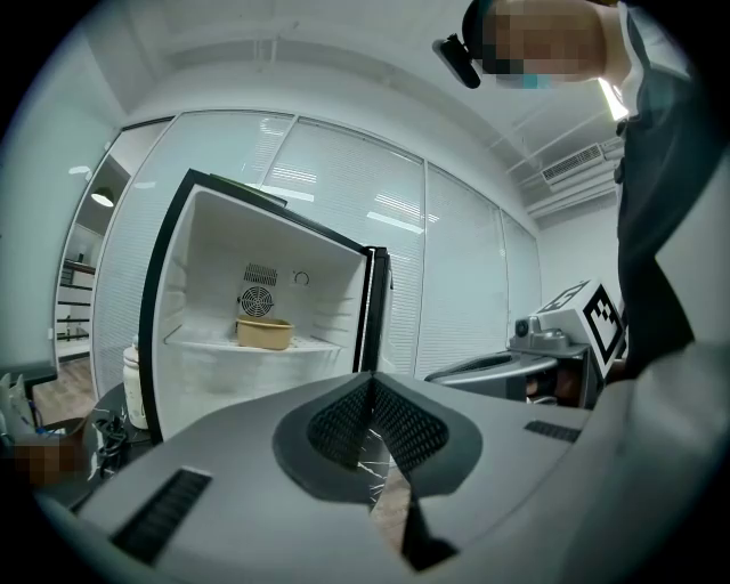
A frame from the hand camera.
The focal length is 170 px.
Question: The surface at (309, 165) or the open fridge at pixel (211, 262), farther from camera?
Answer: the surface at (309, 165)

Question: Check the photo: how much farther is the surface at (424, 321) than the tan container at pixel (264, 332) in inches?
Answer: 31.2 in

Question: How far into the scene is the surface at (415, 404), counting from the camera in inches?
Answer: 2.6 in

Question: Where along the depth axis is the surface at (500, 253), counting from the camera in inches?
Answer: 59.3 in

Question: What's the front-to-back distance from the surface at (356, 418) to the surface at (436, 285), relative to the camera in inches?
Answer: 41.8 in

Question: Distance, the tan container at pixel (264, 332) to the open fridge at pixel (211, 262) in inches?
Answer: 9.8 in

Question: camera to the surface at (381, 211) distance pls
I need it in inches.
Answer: 41.9 in

